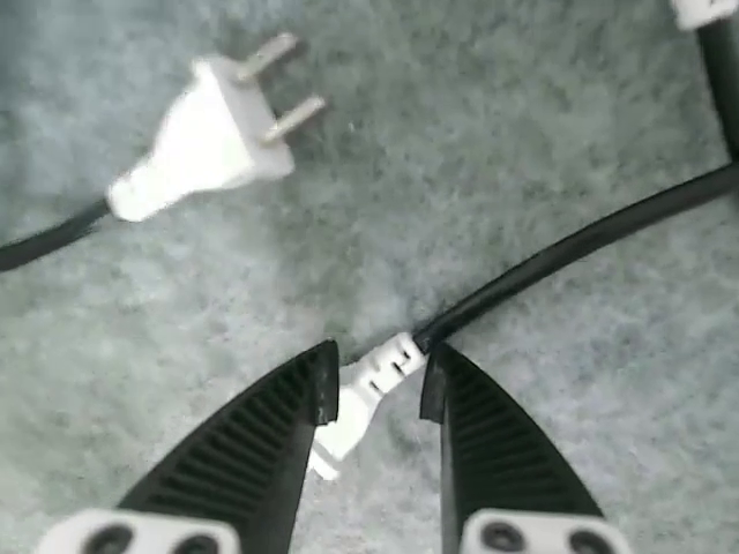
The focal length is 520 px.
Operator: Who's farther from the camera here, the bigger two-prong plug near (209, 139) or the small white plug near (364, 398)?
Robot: the small white plug
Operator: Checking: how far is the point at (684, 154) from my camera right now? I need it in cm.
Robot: about 10.7 cm
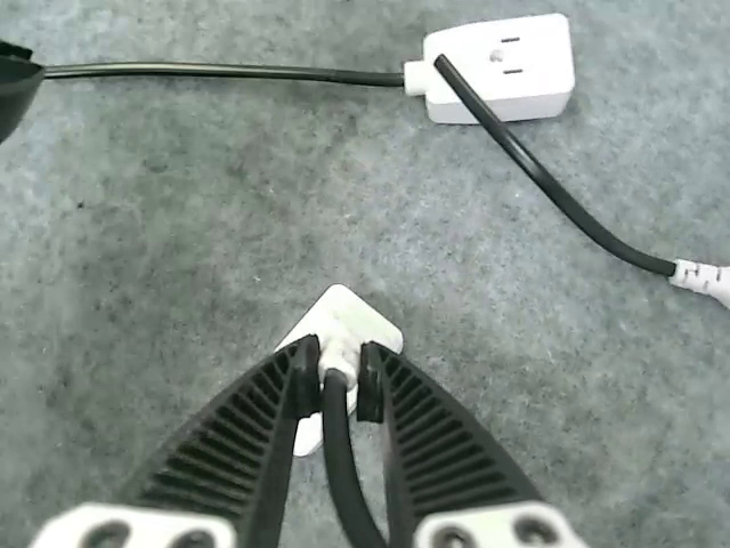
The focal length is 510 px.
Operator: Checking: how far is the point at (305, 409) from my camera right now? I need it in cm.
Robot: about 11.7 cm
